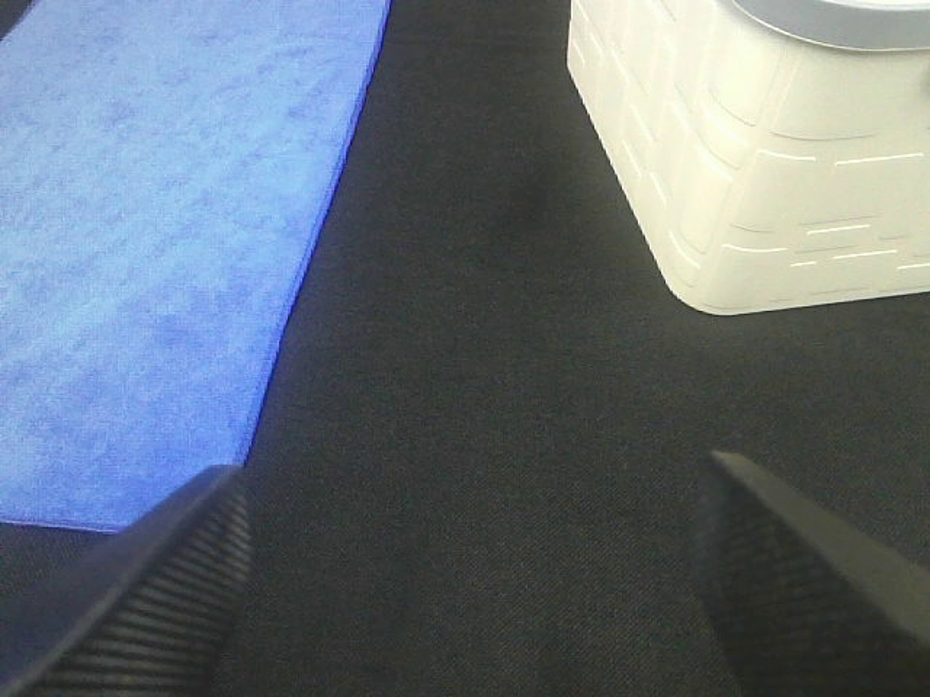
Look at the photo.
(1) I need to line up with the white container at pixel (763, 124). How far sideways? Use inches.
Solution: right 5.3 in
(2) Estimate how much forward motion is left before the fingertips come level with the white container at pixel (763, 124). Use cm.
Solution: about 22.7 cm
